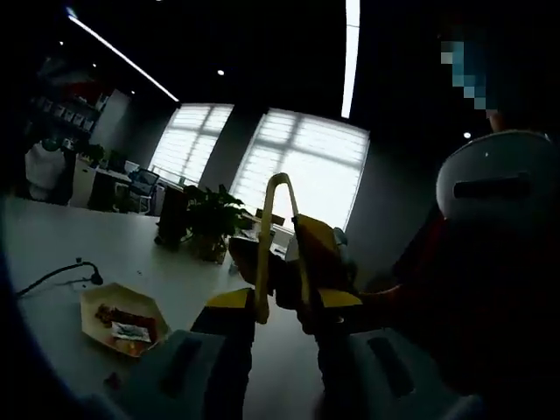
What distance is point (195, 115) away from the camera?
10.012 feet

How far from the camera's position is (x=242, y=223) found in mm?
978

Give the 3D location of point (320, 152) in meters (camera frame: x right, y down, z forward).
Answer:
(0.497, -0.777, 2.485)

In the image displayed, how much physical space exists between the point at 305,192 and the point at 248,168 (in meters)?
0.930

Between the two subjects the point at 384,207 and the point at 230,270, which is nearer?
the point at 230,270

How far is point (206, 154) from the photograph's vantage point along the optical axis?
2.846 metres

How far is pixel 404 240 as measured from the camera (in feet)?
6.674

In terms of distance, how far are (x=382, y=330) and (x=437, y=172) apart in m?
2.997

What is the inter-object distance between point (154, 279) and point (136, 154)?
4.473m

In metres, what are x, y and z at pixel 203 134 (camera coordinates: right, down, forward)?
(-1.492, -1.337, 2.928)

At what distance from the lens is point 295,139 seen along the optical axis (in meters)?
2.578

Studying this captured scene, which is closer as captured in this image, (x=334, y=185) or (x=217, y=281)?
(x=217, y=281)

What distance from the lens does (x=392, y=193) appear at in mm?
2149

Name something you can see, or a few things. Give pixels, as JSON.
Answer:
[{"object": "white headset", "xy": [499, 188]}, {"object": "pale yellow container", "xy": [118, 319]}, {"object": "black cable", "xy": [62, 269]}, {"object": "white table", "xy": [52, 245]}]

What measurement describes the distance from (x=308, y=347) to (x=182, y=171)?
3330 millimetres

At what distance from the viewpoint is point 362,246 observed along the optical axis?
2.162 meters

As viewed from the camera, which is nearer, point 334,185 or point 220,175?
point 334,185

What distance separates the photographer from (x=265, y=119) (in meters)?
2.717
